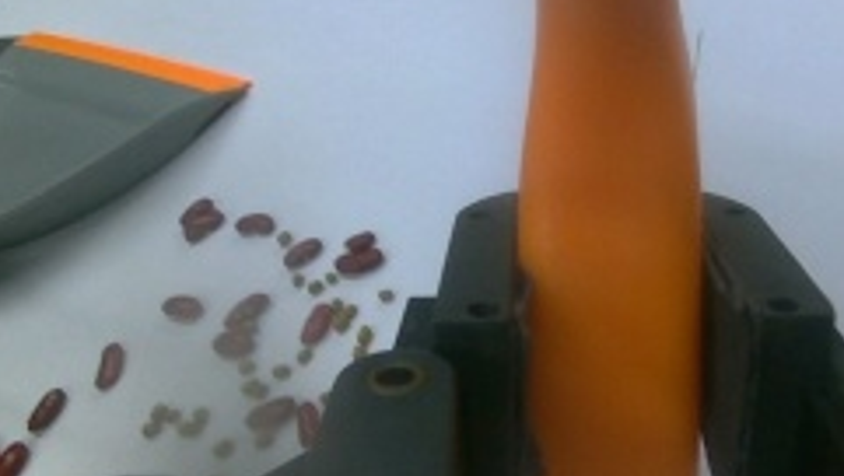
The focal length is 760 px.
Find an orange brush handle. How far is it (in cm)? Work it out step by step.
Location: (611, 201)
Edge pixels: (519, 211), (697, 208)
Span in the image = sqrt((697 - 519)**2 + (211 - 208)**2) = 178 px
Actual span ~ 2.0 cm
Depth = focal length * actual span / span in the image = 760 * 2.0 / 178 = 8.5 cm
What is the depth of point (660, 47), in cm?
8.4
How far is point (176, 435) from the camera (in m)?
0.246
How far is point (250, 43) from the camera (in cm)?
38.1
